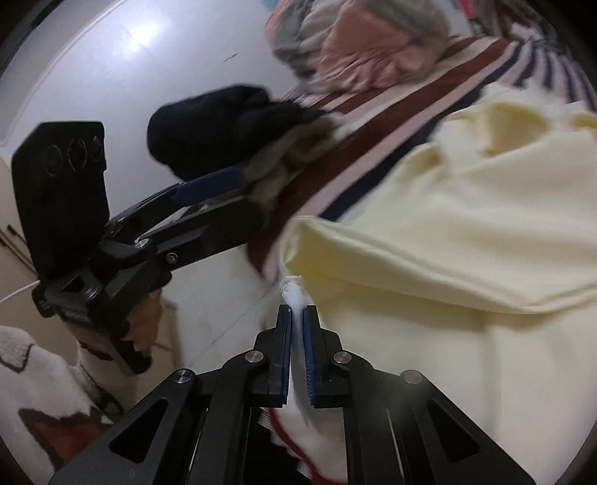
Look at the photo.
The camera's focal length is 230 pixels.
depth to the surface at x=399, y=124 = 27.9 centimeters
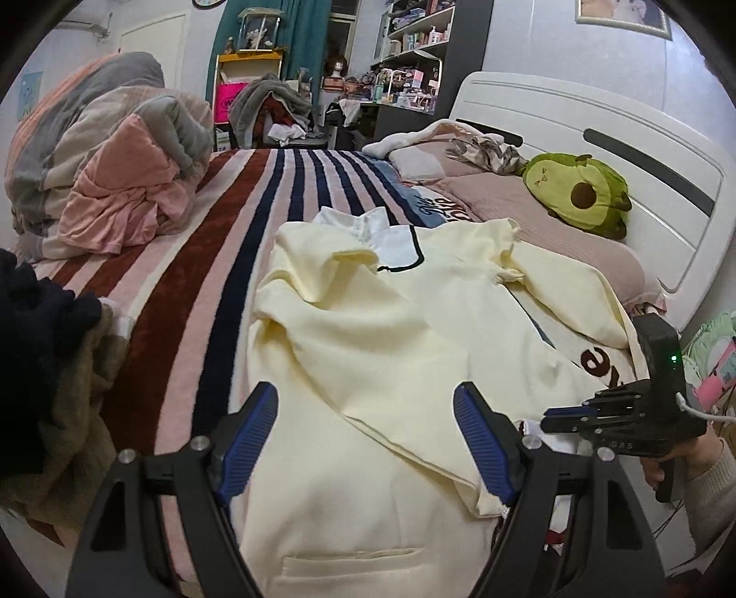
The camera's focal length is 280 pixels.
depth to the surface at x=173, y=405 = 19.6 centimeters
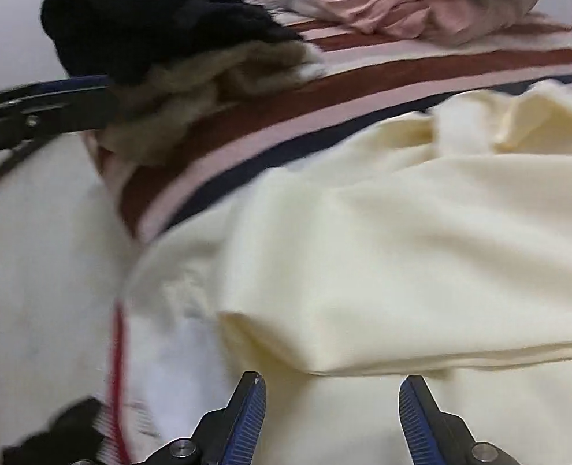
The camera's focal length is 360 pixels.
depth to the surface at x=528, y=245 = 16.2 centimeters
